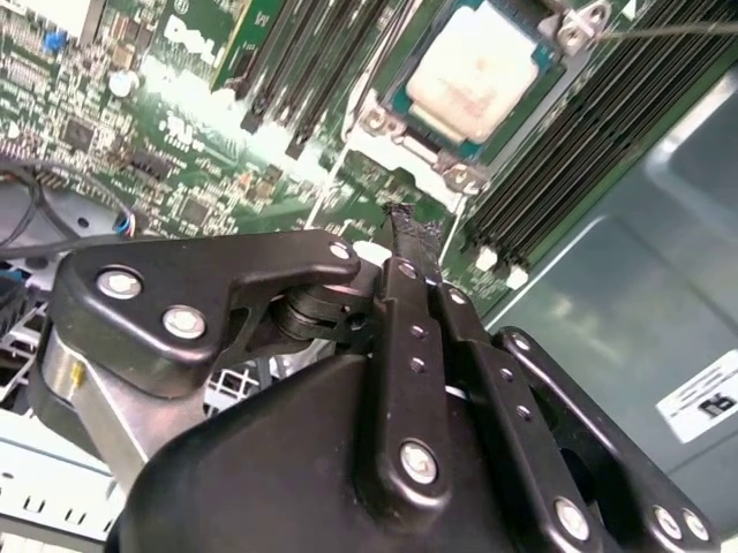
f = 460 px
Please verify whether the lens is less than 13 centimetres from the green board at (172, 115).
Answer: No
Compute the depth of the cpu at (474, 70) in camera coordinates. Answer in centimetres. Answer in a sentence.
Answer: Relative to the camera, the cpu at (474, 70) sits at a depth of 18.3 centimetres.
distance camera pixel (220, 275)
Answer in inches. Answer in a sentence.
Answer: Measured from the camera, pixel (220, 275) is 3.3 inches away.
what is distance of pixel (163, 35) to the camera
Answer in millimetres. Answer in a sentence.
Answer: Relative to the camera, pixel (163, 35) sits at a depth of 181 millimetres.
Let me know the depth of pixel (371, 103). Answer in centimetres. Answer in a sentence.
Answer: Relative to the camera, pixel (371, 103) sits at a depth of 19.3 centimetres.
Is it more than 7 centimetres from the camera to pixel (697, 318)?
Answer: Yes
